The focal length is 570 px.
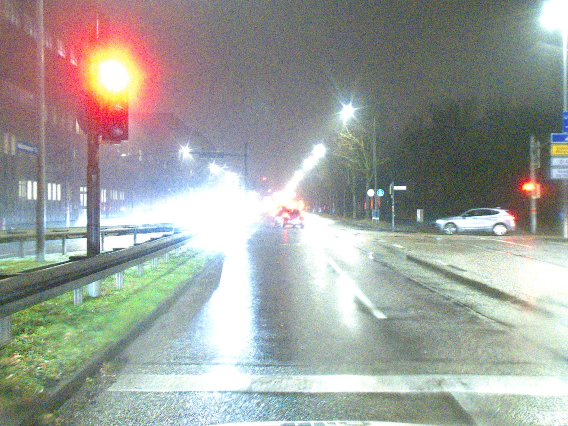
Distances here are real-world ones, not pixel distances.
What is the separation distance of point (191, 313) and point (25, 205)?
50847 mm

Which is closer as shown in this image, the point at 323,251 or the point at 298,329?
the point at 298,329

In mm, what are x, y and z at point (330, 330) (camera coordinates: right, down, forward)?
(598, 1439, 7371)

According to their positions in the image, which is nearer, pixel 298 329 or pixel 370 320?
pixel 298 329

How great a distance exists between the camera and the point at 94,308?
292 inches

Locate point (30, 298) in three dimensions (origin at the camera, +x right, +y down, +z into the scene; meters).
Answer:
(-2.24, 0.72, 5.12)

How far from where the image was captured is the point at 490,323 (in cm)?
788

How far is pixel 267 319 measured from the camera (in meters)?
8.24

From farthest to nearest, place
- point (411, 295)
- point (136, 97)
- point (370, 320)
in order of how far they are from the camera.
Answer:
point (411, 295), point (136, 97), point (370, 320)

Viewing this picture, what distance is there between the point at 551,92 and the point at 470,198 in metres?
30.6

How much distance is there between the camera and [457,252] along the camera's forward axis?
18798mm

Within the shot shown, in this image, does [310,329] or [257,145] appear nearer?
[310,329]

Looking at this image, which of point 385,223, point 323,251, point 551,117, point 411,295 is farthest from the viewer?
point 385,223

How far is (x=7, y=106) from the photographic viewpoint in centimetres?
5068

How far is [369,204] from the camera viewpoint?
52936mm

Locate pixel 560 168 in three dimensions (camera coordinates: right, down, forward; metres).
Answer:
(12.50, -1.91, 25.70)

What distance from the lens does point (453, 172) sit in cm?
6440

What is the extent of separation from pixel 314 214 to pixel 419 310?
110 ft

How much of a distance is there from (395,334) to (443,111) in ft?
219

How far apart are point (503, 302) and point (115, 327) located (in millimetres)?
6444

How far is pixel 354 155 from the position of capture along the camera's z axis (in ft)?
183

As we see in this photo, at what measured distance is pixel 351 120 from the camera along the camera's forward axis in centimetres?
5595

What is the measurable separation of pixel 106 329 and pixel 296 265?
9027mm
